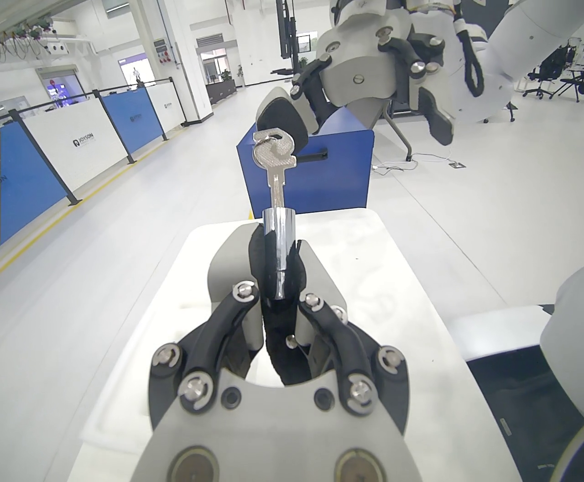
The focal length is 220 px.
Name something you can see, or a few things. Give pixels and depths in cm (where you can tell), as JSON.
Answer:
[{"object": "blue cabinet", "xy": [320, 174], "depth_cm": 68.9}, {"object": "cable lock", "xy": [280, 228]}, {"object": "key", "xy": [274, 155], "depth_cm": 13.6}]

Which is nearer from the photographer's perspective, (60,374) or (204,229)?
(204,229)

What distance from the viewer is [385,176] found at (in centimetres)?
214.4

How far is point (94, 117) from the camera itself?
301.8cm

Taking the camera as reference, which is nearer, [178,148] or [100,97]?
[100,97]

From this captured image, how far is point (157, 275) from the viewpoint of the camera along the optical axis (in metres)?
1.476

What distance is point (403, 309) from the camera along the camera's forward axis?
16.01 inches

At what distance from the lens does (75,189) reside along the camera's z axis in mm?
2792

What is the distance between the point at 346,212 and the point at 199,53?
24.462 feet

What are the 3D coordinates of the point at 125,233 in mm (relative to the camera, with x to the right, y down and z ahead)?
(-1408, -104, 1948)

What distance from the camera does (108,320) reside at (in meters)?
1.235

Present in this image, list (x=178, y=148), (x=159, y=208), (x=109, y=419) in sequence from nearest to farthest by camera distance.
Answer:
(x=109, y=419)
(x=159, y=208)
(x=178, y=148)

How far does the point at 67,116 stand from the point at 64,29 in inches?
139.63

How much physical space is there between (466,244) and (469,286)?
0.367 meters

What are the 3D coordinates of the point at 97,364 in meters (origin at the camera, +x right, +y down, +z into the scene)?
(-0.911, 0.601, 1.032)

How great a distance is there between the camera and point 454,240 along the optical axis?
1366 mm

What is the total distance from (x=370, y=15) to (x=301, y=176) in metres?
0.554

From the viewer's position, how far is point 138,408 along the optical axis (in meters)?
0.308
